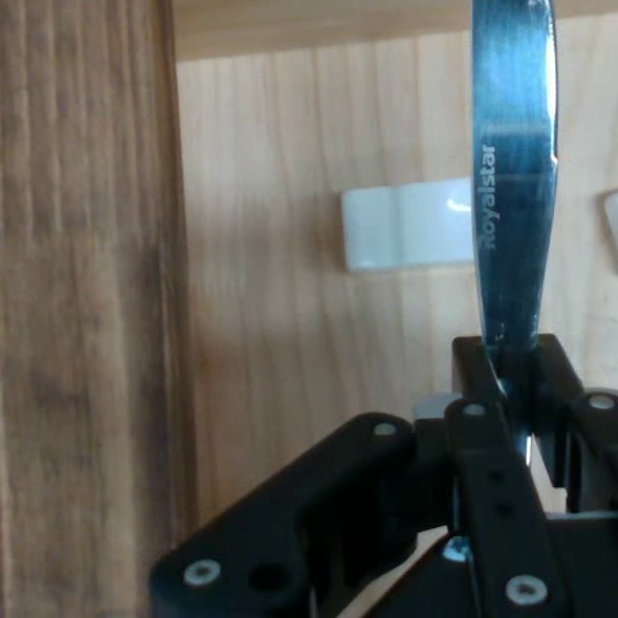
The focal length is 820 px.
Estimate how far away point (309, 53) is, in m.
0.327
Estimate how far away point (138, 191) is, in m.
0.216
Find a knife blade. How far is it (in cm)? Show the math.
Location: (512, 8)
Edge pixels: (473, 179), (556, 179)
Size in the image = 556 - 473 = 83 px
Real size ≈ 1.8 cm
Distance from the camera = focal length × real size / size in the image = 820 × 1.8 / 83 = 17.8 cm
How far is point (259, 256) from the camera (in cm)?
32.5
